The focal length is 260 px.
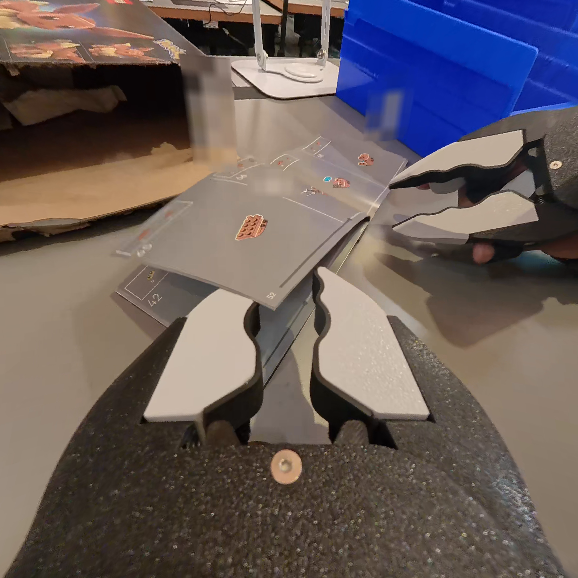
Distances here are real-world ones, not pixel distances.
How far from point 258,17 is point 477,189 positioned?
0.451 m

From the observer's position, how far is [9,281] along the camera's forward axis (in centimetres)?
17.8

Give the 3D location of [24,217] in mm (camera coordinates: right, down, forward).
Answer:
(-213, -58, 208)

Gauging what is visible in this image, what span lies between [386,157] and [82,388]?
1.289 feet

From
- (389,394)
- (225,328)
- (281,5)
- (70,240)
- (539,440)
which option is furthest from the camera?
(281,5)

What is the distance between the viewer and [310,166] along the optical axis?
294 mm

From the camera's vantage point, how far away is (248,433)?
14.5 centimetres

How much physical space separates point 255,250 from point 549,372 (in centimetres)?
23.5

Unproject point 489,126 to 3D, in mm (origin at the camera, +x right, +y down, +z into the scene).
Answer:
(153, -123, 198)

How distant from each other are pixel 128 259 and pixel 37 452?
128 millimetres

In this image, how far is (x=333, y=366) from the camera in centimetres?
7.5

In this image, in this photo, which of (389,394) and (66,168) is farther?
(66,168)

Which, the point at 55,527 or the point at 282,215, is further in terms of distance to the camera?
the point at 282,215

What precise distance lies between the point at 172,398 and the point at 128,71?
43.8cm

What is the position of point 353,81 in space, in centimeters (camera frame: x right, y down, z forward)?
(10.2, -33.0, 41.3)

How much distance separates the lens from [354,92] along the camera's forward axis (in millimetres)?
418

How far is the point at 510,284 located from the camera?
243 millimetres

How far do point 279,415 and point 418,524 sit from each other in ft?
0.391

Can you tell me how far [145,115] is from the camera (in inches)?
12.89

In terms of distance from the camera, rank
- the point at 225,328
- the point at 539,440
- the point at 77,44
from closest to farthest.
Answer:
1. the point at 225,328
2. the point at 539,440
3. the point at 77,44

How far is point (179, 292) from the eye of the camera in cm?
18.8

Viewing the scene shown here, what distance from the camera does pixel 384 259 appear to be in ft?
0.786

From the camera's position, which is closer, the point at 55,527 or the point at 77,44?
the point at 55,527
